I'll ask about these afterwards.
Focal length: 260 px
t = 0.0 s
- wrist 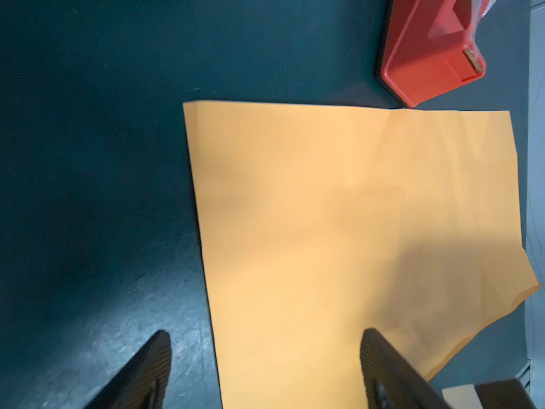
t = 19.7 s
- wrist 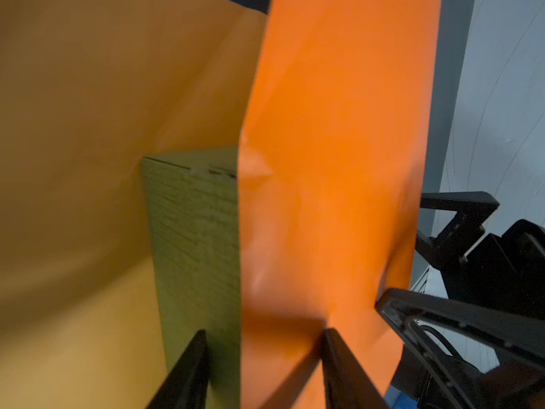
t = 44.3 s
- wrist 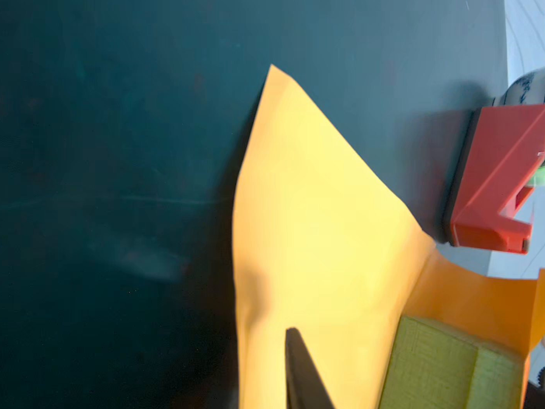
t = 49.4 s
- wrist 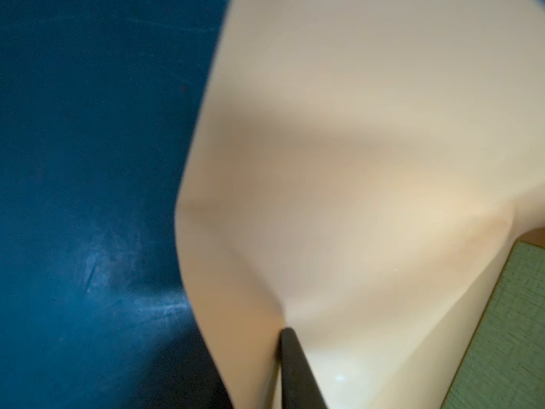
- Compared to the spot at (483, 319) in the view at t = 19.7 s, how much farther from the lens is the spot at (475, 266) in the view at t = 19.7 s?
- approximately 0.088m
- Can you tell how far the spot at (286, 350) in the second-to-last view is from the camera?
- approximately 0.087m
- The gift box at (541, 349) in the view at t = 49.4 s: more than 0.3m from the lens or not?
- no
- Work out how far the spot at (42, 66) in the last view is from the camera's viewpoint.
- approximately 0.083m
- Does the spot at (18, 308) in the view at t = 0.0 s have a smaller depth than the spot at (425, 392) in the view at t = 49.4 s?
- yes
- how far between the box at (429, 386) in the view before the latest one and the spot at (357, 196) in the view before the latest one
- approximately 0.149m
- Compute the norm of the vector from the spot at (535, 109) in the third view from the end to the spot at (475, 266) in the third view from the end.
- approximately 0.475m
